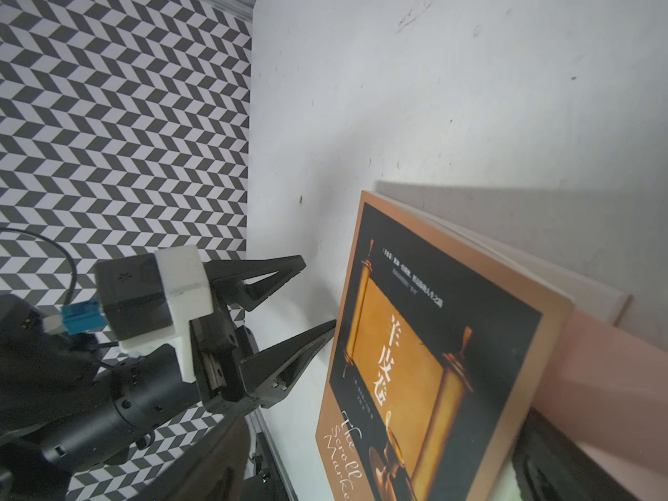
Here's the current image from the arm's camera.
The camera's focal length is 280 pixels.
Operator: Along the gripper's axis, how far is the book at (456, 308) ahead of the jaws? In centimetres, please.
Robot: 1.9
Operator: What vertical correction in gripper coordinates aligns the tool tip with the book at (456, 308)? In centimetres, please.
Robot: 2.8 up
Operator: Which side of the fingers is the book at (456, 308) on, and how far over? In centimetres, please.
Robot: 3.8 to the right
